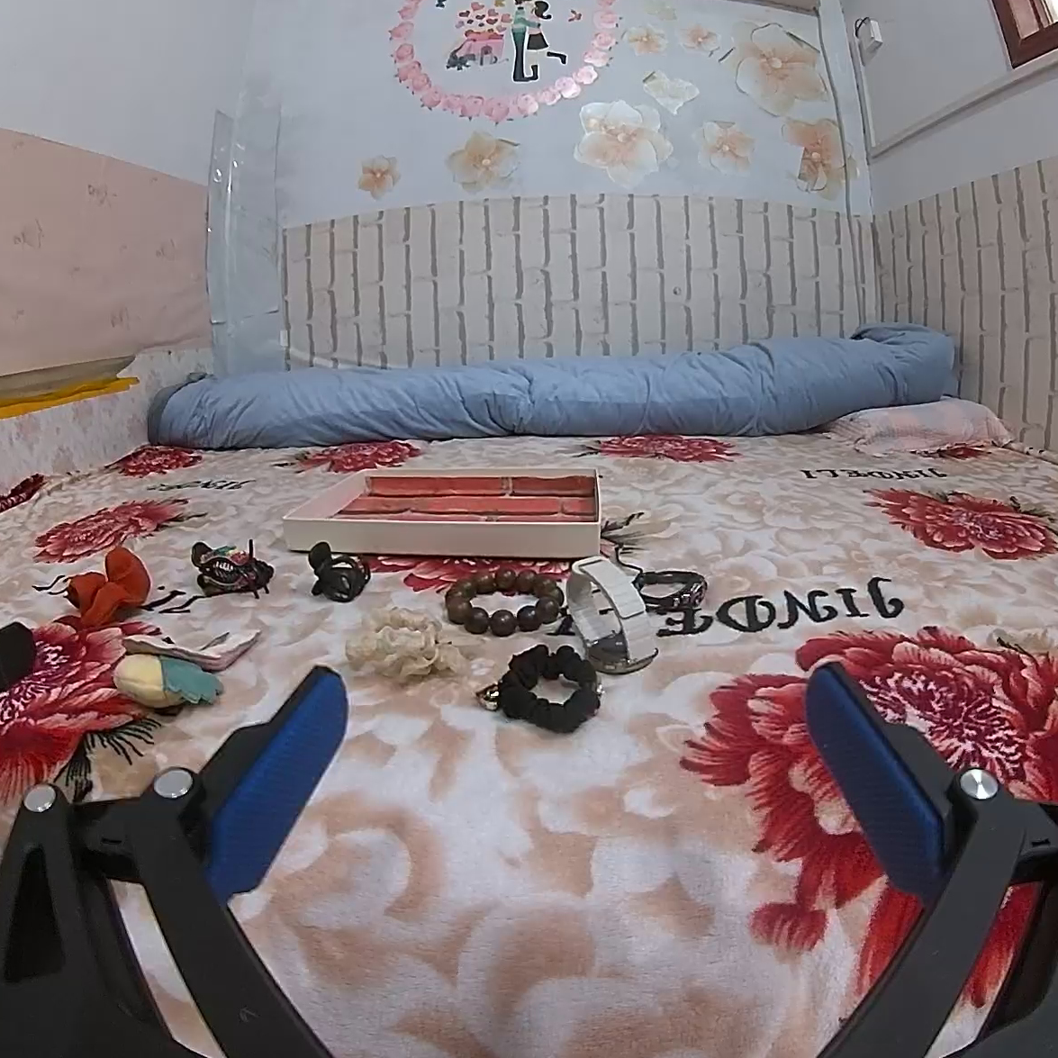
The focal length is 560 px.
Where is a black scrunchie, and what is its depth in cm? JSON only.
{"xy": [538, 662], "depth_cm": 31.5}
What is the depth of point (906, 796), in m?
0.07
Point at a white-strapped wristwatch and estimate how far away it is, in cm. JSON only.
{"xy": [619, 634], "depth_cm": 37.1}
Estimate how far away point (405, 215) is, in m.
1.42
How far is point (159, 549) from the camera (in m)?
0.52
